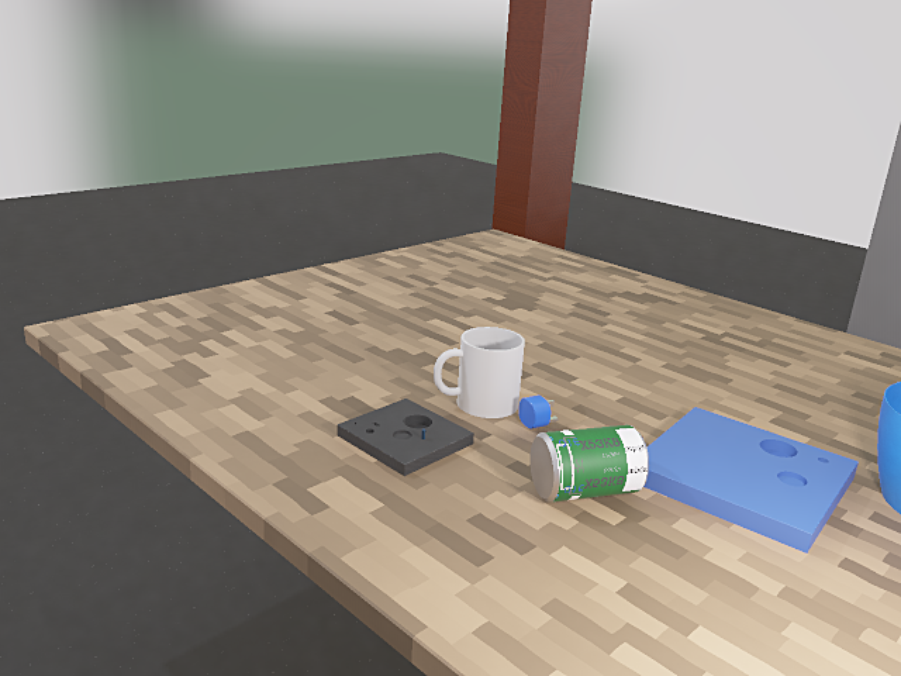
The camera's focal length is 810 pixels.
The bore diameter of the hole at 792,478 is 3 centimetres.
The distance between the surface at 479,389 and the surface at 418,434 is 11 centimetres.
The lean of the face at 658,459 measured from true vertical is 90 degrees.
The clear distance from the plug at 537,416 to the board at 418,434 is 8 centimetres.
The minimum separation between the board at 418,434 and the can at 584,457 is 10 centimetres.
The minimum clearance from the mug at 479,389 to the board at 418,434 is 3 centimetres.
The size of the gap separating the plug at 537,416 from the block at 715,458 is 13 centimetres.
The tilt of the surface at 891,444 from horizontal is 82 degrees.
